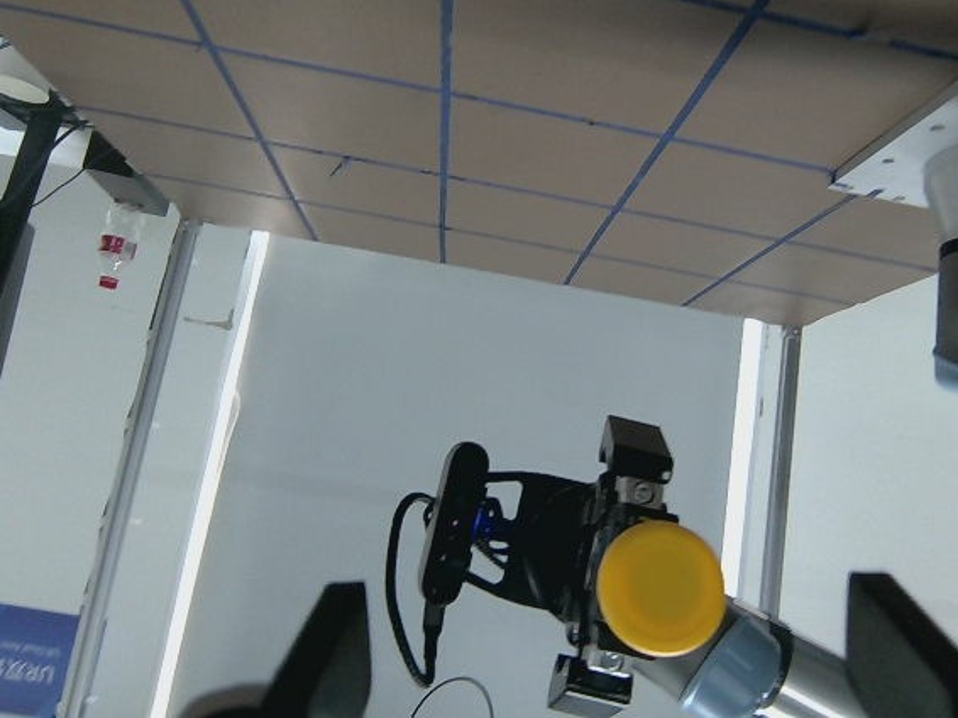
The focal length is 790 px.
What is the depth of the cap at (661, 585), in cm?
23.0
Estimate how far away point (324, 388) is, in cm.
255.4
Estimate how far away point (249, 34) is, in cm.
76.2
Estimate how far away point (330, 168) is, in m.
1.088
